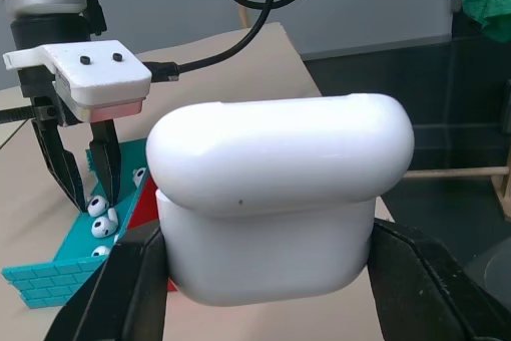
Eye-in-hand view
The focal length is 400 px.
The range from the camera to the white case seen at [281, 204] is 7 cm.
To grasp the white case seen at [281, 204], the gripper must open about 5 cm.
